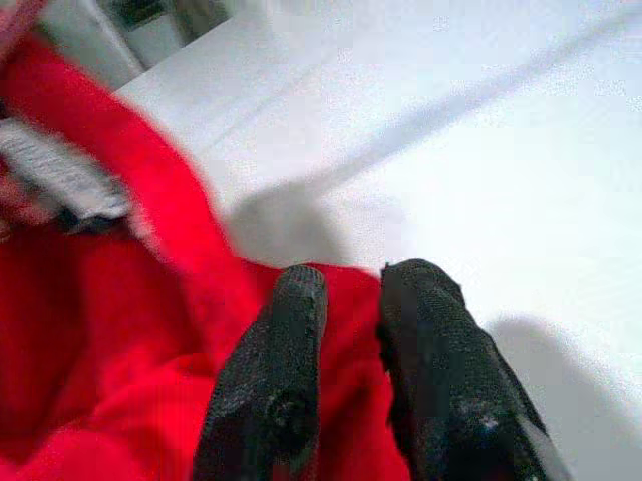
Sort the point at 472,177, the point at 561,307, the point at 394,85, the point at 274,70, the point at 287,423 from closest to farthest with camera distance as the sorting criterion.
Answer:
1. the point at 287,423
2. the point at 561,307
3. the point at 472,177
4. the point at 394,85
5. the point at 274,70

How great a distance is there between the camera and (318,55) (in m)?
0.45

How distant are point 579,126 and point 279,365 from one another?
207mm

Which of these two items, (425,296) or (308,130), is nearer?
(425,296)

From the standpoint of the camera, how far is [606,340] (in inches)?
5.03

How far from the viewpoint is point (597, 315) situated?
0.440 ft

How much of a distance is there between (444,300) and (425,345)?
0.040 ft

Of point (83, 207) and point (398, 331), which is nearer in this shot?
point (398, 331)

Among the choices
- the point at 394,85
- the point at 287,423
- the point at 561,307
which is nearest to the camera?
the point at 287,423

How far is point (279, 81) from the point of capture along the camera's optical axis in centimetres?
44.4

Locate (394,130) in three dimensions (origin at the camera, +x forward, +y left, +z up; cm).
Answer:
(27.4, -5.1, 7.2)

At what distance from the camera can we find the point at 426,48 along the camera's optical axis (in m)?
0.34

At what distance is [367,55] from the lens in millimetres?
390

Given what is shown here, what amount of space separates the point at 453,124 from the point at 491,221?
90mm

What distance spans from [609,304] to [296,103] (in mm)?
310

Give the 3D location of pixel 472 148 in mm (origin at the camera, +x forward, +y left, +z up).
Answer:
(224, -86, 49)

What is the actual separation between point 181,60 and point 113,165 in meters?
0.71

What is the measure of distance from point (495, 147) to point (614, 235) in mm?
83

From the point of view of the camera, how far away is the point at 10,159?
0.519 feet

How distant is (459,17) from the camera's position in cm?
35.9

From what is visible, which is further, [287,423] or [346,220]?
[346,220]

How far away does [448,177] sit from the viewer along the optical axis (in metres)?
0.22

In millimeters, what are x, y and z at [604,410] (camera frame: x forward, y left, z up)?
(115, -82, -50)
